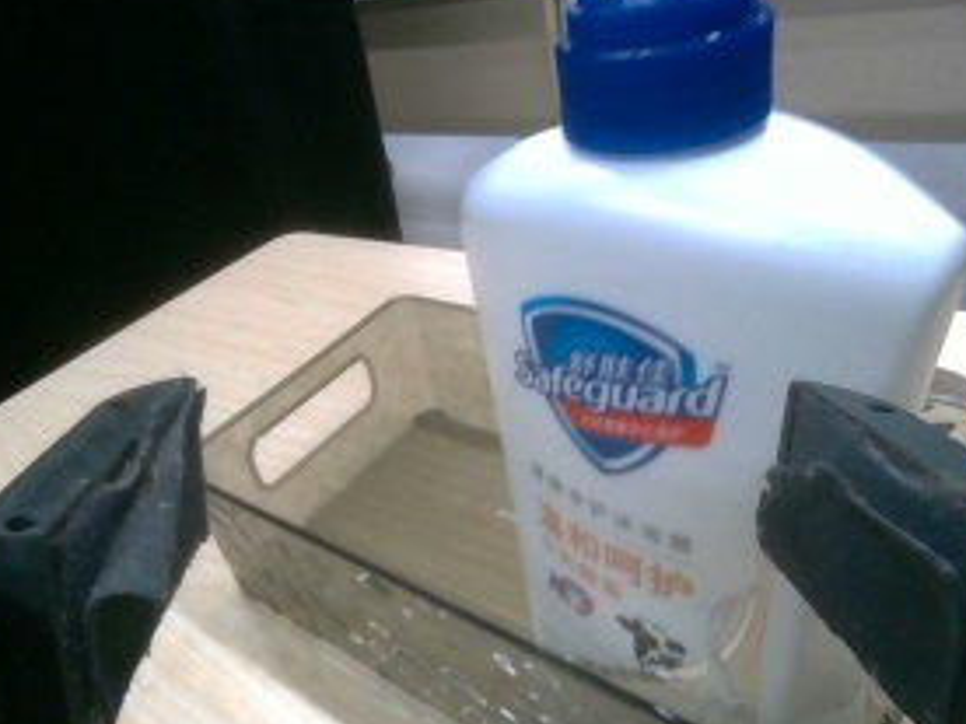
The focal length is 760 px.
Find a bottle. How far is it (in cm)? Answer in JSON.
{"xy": [712, 260], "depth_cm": 12.3}
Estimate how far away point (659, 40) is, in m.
0.120
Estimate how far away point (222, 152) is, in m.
1.507
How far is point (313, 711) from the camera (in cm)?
29.3
